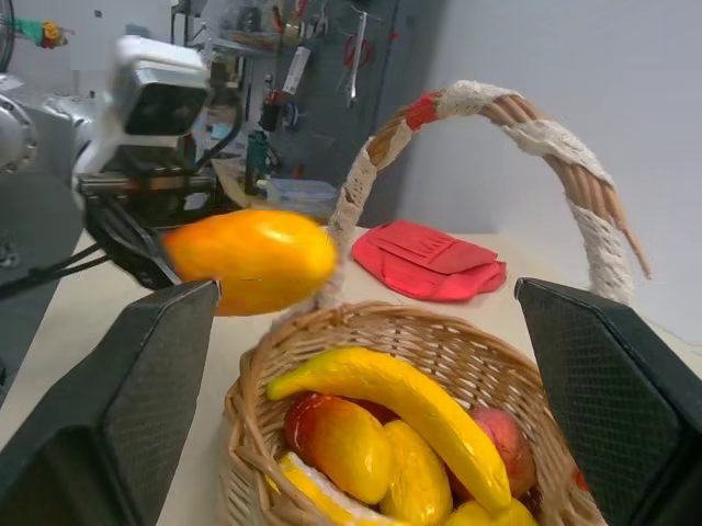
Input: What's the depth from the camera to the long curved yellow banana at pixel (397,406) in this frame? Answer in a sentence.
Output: The estimated depth of the long curved yellow banana at pixel (397,406) from the camera is 28 cm.
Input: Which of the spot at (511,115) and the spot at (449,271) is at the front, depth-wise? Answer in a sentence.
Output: In the comparison between the spot at (511,115) and the spot at (449,271), the closer to the camera is the spot at (511,115).
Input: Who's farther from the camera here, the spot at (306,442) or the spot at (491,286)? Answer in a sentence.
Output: Of the spot at (306,442) and the spot at (491,286), the more distant from the viewpoint is the spot at (491,286).
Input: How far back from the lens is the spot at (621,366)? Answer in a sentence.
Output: The distance between the lens and the spot at (621,366) is 7 cm.
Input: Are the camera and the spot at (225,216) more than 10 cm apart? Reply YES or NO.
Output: YES.
